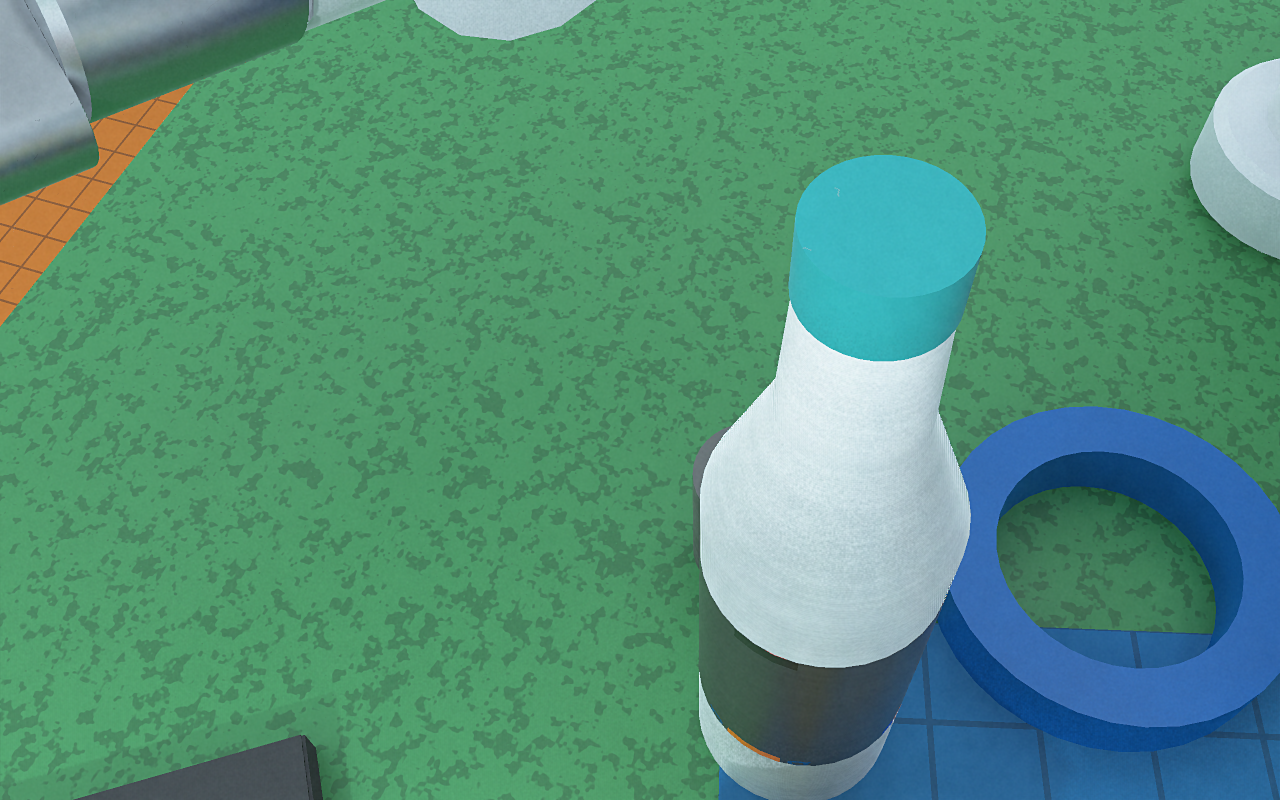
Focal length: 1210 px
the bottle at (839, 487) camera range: 23.1 centimetres
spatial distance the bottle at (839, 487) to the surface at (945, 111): 34.5 centimetres
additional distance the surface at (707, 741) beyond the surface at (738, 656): 8.5 centimetres
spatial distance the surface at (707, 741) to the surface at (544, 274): 20.2 centimetres
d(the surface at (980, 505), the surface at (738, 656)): 14.0 centimetres
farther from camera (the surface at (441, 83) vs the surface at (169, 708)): The surface at (441, 83)
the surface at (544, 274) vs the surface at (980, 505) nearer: The surface at (980, 505)
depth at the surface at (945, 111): 53.0 centimetres
